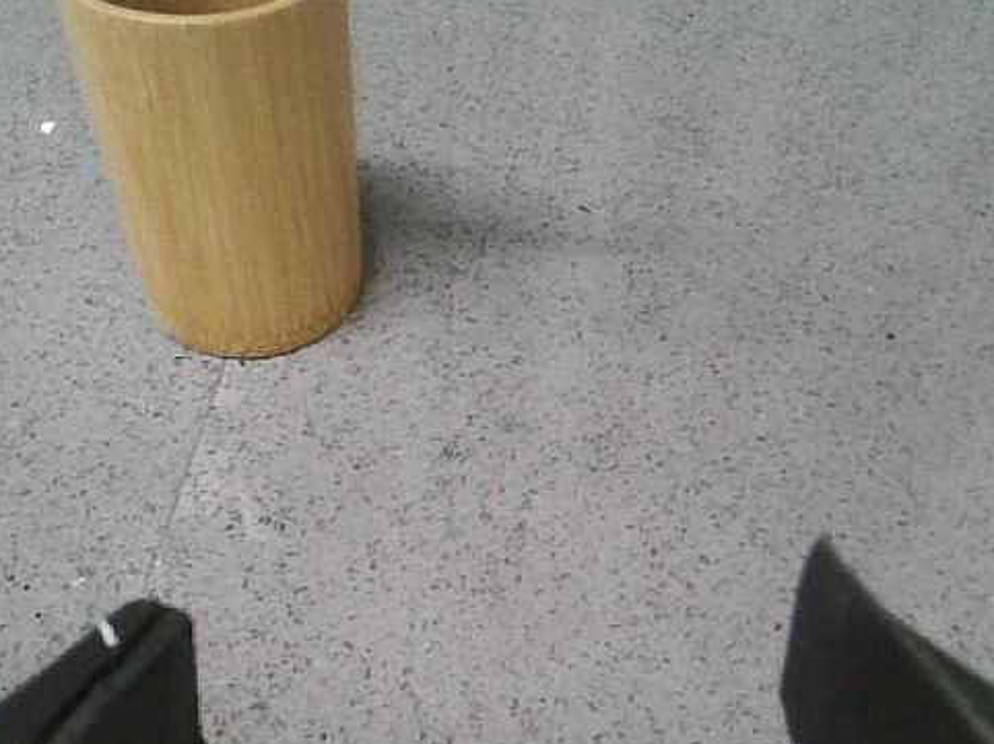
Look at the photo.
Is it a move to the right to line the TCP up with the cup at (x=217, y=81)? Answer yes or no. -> No
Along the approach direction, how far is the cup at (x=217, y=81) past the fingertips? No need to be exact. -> Measured along the approach axis, the fingertips are short of the cup at (x=217, y=81) by 19 centimeters.
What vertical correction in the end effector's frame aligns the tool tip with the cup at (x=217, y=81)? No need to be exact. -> In the gripper's own frame, the vertical correction needed to align with the cup at (x=217, y=81) is 5 centimeters up.
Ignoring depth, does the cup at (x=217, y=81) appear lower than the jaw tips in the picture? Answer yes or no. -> No.
